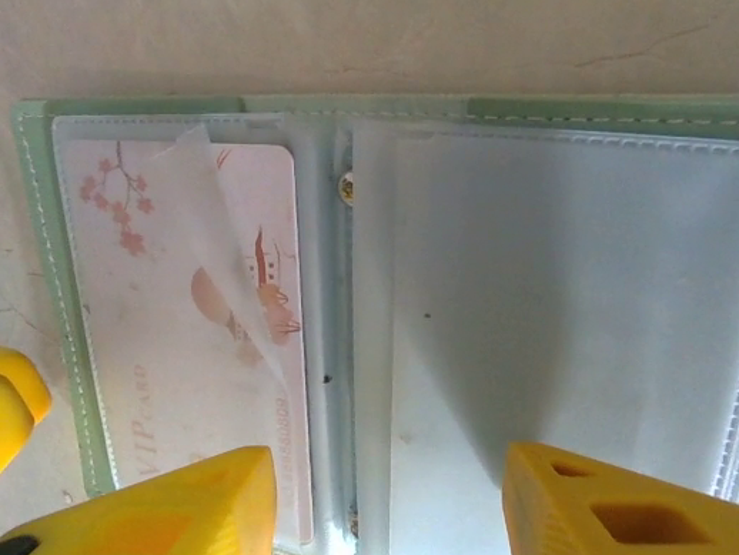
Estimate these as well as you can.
Input: Any idea how far the holder @ x=599, y=107 is from the spot at x=236, y=443 (cm)?
Output: 9.5
Input: The holder @ x=599, y=107 — depth (cm)?
Output: 8.0
Input: I'm wondering how far the spot at x=210, y=354 is from the spot at x=367, y=378. In cm, please.
Output: 3.5
Input: Any idea how far the spot at x=44, y=395 is from the spot at x=325, y=318 (cm)?
Output: 7.2
Input: Find out if the spot at x=260, y=511 is farther than 6 cm from the camera
Yes or no?
Output: Yes
Input: How far from the camera would you say the spot at x=44, y=395 is (cm)?
Output: 12.7
